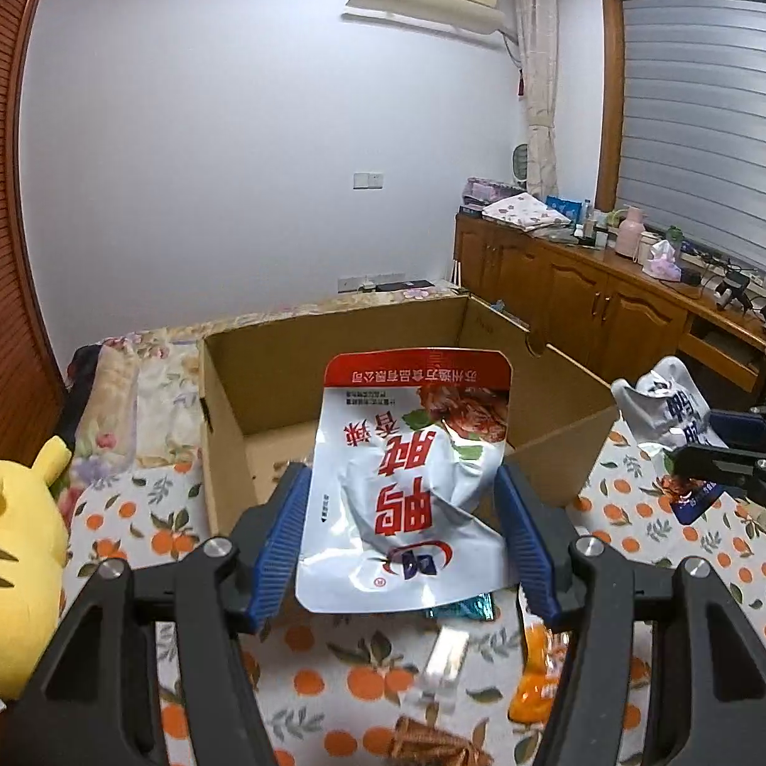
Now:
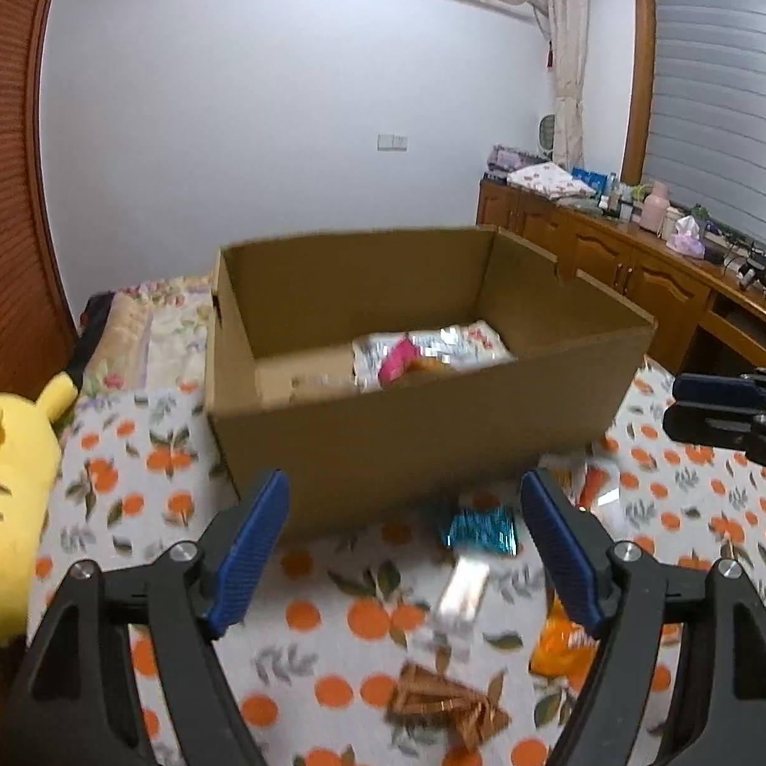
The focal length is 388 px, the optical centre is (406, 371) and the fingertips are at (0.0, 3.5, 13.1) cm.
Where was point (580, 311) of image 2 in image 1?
[551, 380]
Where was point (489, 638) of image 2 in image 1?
[471, 693]
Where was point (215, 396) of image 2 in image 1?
[211, 490]
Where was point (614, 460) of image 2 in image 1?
[587, 520]
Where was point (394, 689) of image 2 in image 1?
[392, 739]
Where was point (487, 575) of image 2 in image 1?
[467, 640]
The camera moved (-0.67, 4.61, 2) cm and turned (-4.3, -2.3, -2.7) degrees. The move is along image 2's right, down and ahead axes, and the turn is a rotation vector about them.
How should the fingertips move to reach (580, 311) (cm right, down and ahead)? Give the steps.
In image 1: (551, 380)
Lens distortion: too large to triangulate
Depth by eye ≈ 32.5 cm
Right of the camera ≈ 15.8 cm
Down from the camera ≈ -5.5 cm
From the fingertips = (right, down, depth) − fingertips = (15.8, -5.5, 32.5) − (0.0, 3.5, 13.1) = (15.8, -9.0, 19.4) cm
Would closing now pinch that exact spot? no
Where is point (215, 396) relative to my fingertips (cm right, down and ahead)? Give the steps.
In image 1: (211, 490)
Lens distortion: too large to triangulate
Depth by eye ≈ 15.5 cm
Right of the camera ≈ -8.4 cm
Down from the camera ≈ 1.1 cm
From the fingertips = (right, down, depth) − fingertips = (-8.4, 1.1, 15.5) − (0.0, 3.5, 13.1) = (-8.4, -2.4, 2.4) cm
Would closing now pinch that exact spot? no
